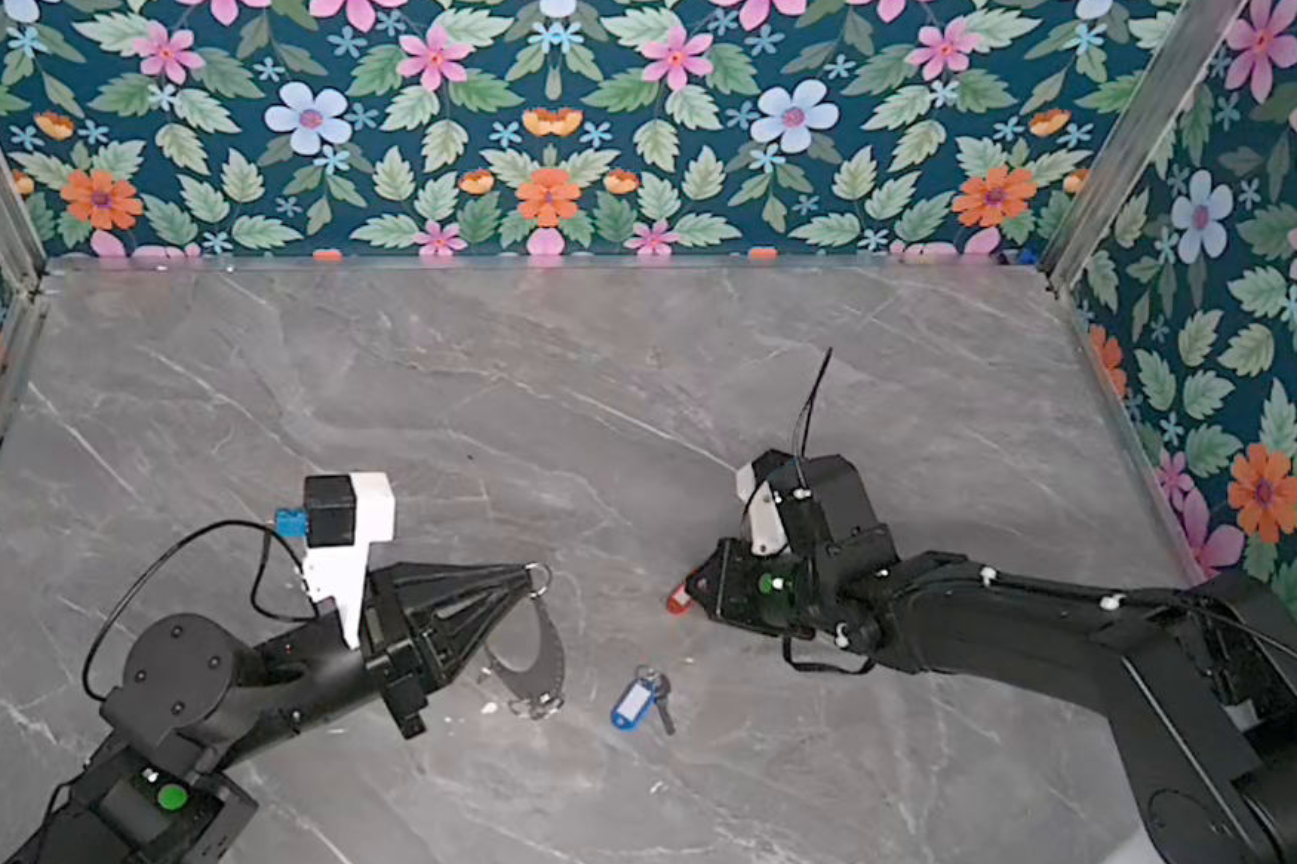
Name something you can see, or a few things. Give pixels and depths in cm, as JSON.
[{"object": "blue-capped key", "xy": [636, 695], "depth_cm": 91.5}]
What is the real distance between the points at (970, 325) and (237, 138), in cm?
81.1
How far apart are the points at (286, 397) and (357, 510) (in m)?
0.560
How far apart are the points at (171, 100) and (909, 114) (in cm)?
75.7
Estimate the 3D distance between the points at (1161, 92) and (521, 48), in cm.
62.8
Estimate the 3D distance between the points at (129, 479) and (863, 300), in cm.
80.1
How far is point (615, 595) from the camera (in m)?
0.981
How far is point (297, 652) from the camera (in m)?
0.614
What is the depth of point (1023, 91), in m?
1.102
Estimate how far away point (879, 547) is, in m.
0.766
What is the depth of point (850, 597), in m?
0.730
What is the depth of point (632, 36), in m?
1.052
